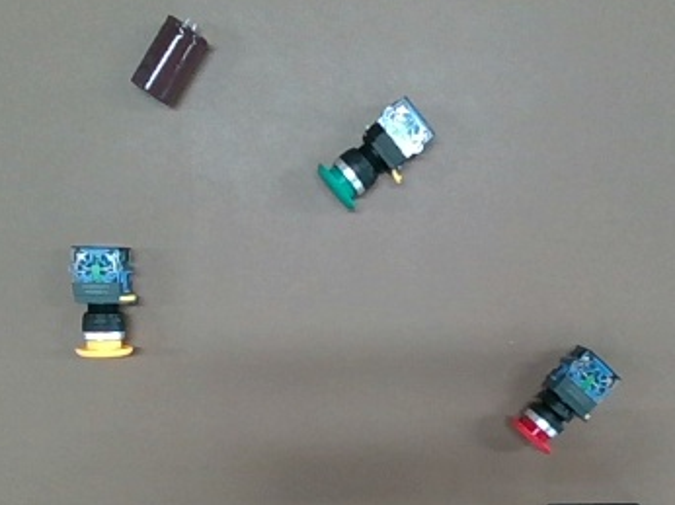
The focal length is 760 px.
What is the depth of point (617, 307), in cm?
55.7
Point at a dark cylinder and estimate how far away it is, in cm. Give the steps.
Pixel: (164, 71)
Edge pixels: (151, 94), (192, 25)
Apparent size = √((192 - 151)² + (94 - 25)²) = 80 px
Physical size ≈ 5.2 cm
Distance from the camera = focal length × physical size / apparent size = 760 × 5.2 / 80 = 49.4 cm
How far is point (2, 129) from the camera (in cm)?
52.8
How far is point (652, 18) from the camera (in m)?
0.518
